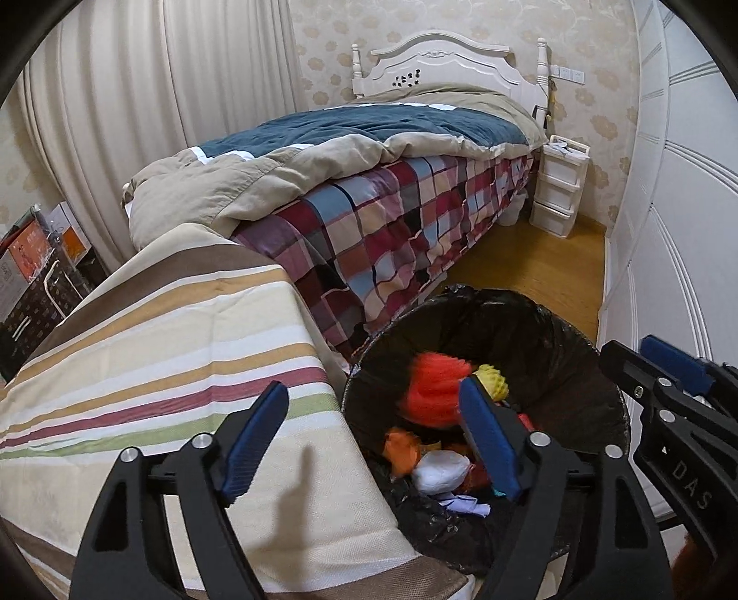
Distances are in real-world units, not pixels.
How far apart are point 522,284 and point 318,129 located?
1055 millimetres

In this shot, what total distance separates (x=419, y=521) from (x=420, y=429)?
100 millimetres

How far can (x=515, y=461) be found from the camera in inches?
2.60

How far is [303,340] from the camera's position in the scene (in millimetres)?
181

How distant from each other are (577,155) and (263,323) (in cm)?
170.8

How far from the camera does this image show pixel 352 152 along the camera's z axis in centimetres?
42.3

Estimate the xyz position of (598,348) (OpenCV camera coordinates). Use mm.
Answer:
(829, 139, 775)

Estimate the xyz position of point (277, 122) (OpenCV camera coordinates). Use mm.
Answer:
(-537, -1079, 1302)

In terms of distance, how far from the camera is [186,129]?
122.6 centimetres

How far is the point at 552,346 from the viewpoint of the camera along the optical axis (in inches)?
10.52

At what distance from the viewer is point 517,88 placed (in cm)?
118.7

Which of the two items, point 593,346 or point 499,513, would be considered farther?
point 593,346

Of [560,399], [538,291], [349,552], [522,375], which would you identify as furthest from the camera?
[538,291]

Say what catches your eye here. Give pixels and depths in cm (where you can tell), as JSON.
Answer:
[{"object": "striped cloth", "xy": [162, 346], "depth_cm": 18.1}, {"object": "yellow foam net", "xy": [494, 381]}, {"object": "black bag", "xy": [531, 333], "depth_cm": 28.4}, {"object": "white wad", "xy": [438, 471], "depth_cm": 23.0}, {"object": "plaid sheet", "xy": [392, 222], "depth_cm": 54.3}, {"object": "white wardrobe", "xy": [669, 208]}]

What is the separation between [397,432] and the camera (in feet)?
0.813

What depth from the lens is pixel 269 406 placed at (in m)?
0.098

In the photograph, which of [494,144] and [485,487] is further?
[494,144]

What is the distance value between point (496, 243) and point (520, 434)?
147.5 cm
